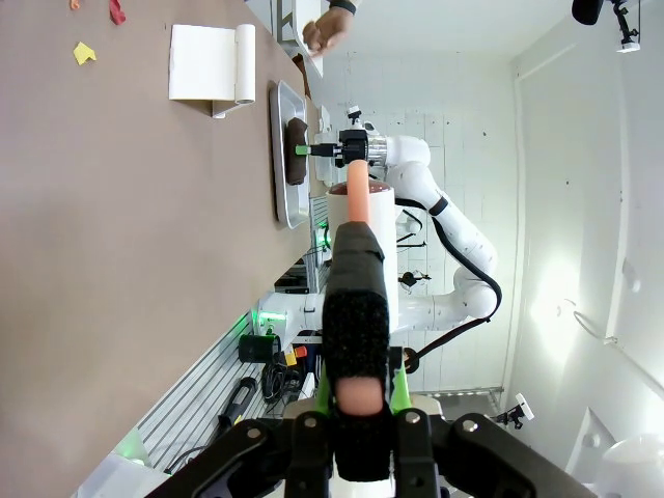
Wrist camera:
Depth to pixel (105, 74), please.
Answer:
27.8 centimetres.
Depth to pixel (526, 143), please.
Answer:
348.8 centimetres.
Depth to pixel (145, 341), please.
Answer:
35.5 centimetres.
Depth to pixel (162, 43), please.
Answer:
36.6 centimetres.
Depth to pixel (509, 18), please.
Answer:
265.5 centimetres.
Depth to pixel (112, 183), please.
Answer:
30.6 centimetres.
